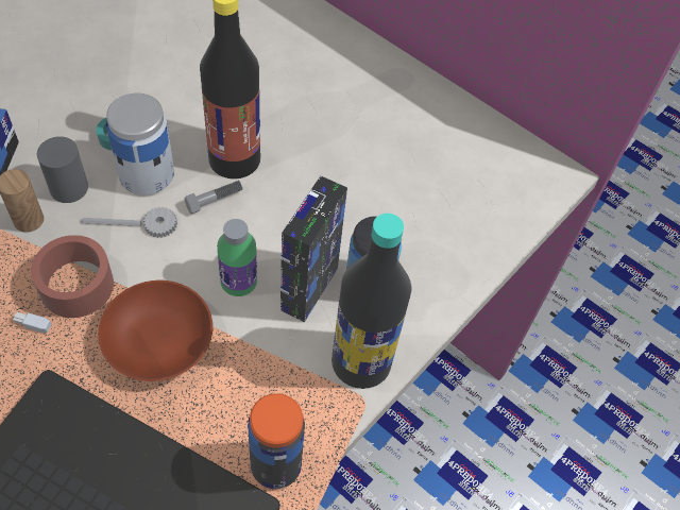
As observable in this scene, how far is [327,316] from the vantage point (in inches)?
44.26

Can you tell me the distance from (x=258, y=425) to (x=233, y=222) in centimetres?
27.5

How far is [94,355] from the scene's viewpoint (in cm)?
107.0

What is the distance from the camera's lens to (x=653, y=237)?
6.886 feet

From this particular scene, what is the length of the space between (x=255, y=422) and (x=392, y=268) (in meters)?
0.212

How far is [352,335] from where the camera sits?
3.172 ft

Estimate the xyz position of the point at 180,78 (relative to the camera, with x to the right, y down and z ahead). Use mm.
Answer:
(-249, -276, 1334)

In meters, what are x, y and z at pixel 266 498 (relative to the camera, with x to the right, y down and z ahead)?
(-0.084, 0.277, 0.977)

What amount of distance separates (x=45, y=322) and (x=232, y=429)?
0.277m

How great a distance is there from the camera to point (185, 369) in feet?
3.399

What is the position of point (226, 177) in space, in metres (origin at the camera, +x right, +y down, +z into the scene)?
(-0.163, -0.111, 1.234)

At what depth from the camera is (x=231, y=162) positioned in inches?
47.33

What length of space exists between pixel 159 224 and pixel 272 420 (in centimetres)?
39.8

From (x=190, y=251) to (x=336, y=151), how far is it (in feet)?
0.887

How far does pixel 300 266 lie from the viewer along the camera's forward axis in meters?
1.009

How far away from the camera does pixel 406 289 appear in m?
0.921

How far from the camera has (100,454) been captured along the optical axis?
990 mm
